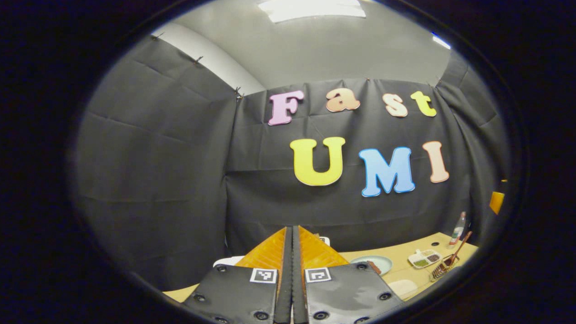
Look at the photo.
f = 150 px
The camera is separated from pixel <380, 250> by 54.2 cm.
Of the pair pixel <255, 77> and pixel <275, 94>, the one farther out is pixel <255, 77>.
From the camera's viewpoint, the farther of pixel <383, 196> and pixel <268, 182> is pixel <268, 182>.
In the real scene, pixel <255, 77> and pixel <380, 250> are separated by 361.2 cm, point to point.
